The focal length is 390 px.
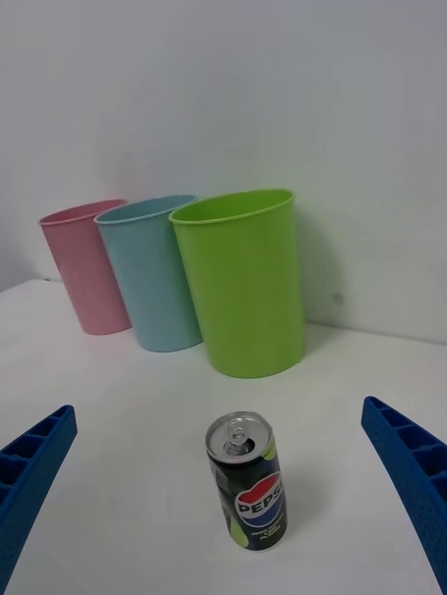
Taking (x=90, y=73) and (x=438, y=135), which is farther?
(x=90, y=73)

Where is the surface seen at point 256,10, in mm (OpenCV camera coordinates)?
(41, -355, 477)

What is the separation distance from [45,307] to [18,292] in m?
0.215

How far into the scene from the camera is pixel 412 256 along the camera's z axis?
495 mm

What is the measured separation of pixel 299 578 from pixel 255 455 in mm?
105

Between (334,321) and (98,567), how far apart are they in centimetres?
44.2

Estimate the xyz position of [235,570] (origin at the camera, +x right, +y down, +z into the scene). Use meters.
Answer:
(0.009, 0.214, 0.296)

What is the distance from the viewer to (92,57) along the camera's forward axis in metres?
0.657

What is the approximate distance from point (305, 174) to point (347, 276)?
0.156 meters

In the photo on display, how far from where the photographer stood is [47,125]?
2.637ft

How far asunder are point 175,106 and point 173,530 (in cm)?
57.4

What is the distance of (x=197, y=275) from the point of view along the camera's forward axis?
48.4 cm

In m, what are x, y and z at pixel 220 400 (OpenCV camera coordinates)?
(-0.004, 0.131, 0.492)

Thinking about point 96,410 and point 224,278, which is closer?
point 224,278

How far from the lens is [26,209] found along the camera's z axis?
100.7 cm

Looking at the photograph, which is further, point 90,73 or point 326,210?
point 90,73

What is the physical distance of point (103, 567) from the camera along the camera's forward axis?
12.45 inches

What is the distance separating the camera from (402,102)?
43.3 cm

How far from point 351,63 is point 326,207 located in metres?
0.171

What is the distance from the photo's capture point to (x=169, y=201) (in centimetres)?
66.9

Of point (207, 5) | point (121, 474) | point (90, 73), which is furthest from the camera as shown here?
point (90, 73)

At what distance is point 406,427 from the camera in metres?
0.118

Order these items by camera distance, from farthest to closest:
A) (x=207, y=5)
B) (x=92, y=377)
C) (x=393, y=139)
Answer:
(x=92, y=377)
(x=207, y=5)
(x=393, y=139)
